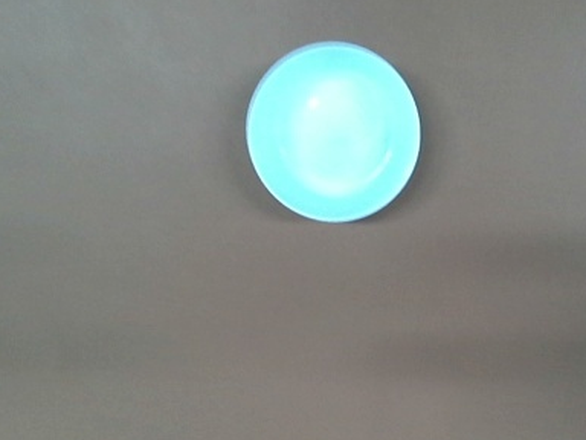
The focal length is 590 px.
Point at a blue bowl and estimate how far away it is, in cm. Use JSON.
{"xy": [333, 130], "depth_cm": 44.7}
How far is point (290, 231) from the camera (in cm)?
47.5
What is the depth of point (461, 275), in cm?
48.4
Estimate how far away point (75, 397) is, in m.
0.515
